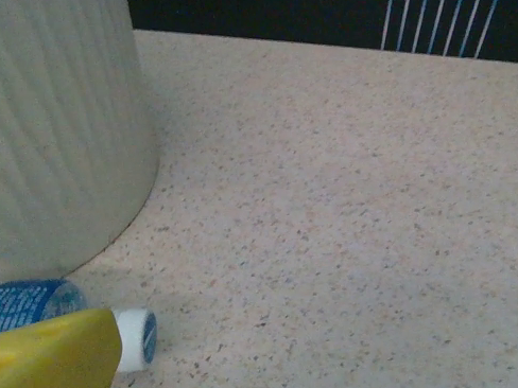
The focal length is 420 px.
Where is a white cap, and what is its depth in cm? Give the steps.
Position in the image: (137, 323)
Edges: (134, 308), (138, 370)
Apparent span = √((138 - 134)² + (370 - 308)²) = 62 px
Actual span ≈ 3.0 cm
Depth = focal length × actual span / apparent span = 420 × 3.0 / 62 = 20.3 cm
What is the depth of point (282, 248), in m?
0.291
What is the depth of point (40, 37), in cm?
18.6
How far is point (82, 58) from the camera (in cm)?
21.3
